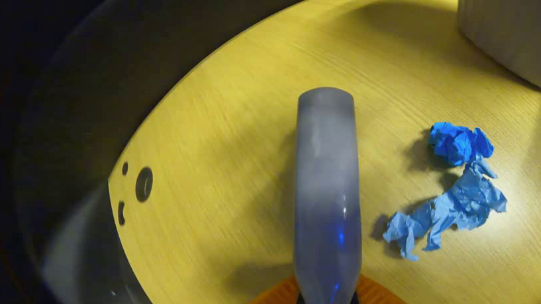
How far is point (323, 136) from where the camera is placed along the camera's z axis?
12.1cm

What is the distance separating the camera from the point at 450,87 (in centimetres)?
12.7

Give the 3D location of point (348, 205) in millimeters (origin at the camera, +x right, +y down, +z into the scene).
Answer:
(41, 32, 103)

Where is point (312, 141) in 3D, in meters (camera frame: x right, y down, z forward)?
(0.024, -0.007, 0.122)

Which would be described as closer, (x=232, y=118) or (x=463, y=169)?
(x=463, y=169)

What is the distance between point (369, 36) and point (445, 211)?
210 millimetres

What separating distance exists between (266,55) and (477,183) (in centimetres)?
25.1

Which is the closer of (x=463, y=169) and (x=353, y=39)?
(x=463, y=169)

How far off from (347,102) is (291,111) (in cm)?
6.1

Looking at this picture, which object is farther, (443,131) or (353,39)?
(353,39)

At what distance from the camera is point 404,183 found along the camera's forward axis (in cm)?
12.2

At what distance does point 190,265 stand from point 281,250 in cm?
11.2

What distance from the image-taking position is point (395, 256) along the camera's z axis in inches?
4.20

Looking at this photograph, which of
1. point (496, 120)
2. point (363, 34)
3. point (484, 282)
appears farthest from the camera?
point (363, 34)

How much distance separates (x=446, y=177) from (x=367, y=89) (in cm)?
10.5

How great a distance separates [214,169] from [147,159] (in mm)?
142

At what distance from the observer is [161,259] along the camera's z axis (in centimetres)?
20.5

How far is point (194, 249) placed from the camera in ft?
0.601

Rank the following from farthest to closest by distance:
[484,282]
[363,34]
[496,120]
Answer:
[363,34] > [496,120] > [484,282]

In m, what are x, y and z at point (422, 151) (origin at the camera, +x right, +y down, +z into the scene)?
(0.107, -0.004, 0.124)

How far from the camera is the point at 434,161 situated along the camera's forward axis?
0.117m

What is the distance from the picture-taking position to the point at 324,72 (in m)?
0.186

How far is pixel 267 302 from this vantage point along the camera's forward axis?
0.295 ft
